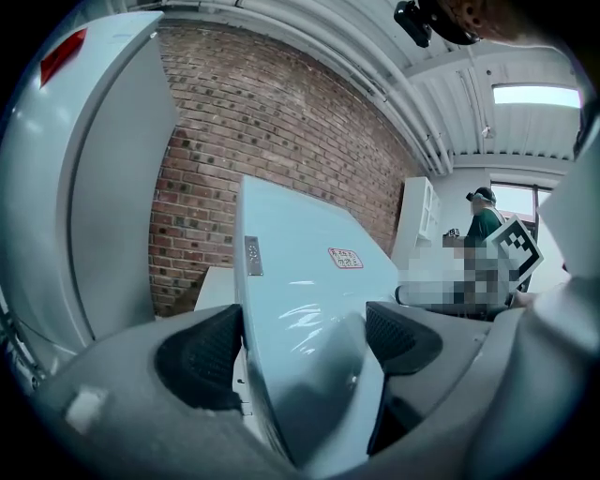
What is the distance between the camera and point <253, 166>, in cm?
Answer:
I'd say 72.3 cm.
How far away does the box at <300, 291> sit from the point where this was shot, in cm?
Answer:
Estimated at 9.0 cm.
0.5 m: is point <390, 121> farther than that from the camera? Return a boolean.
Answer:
true
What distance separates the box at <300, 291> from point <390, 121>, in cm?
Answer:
It's about 209.0 cm.
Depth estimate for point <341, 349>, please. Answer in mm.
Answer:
Maybe 71 mm.
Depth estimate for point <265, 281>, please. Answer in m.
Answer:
0.082 m or so.
